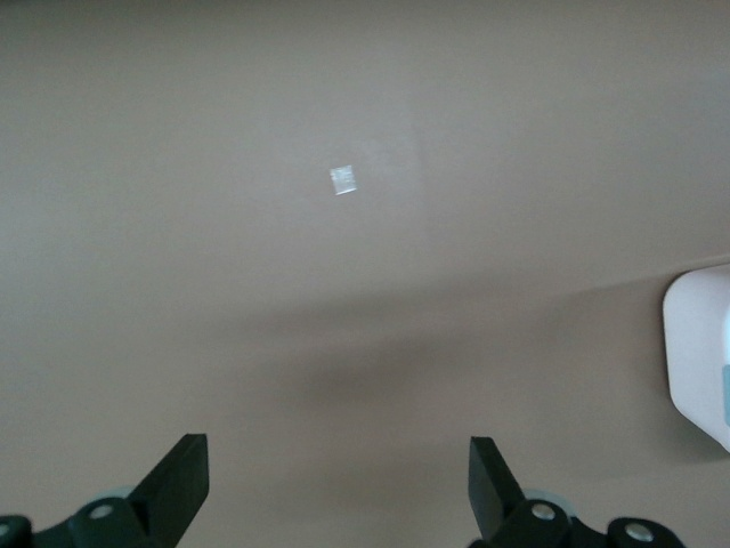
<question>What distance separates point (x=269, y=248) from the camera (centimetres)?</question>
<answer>48.9 centimetres.</answer>
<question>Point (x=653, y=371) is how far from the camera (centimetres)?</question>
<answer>51.9 centimetres.</answer>
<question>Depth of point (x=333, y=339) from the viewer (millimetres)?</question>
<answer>512 millimetres.</answer>
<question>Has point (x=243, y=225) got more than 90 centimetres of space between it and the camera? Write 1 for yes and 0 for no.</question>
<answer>0</answer>
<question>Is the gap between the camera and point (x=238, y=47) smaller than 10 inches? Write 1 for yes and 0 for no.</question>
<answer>0</answer>
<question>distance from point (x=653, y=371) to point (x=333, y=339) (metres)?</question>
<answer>0.379 metres.</answer>
